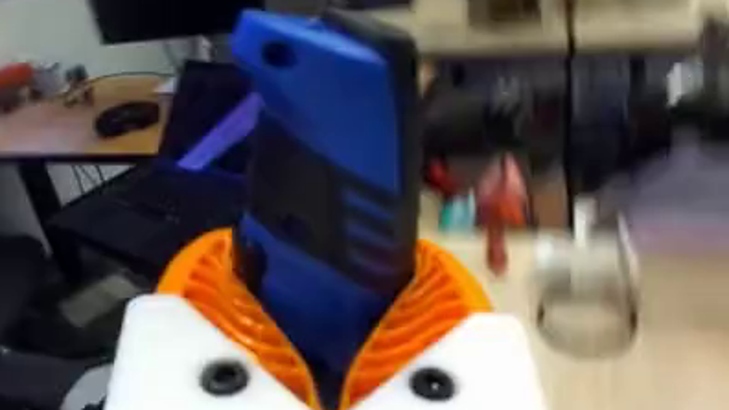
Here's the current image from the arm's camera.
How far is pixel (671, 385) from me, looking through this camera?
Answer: 2.2 ft
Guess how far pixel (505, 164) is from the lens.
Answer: 3.6 ft
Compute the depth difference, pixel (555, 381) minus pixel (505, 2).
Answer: -5.0 ft
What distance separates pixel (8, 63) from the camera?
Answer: 7.5 ft
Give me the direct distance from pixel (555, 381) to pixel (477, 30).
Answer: 5.8 ft
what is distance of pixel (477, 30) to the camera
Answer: 7.4 ft
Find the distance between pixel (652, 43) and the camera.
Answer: 6.5 ft
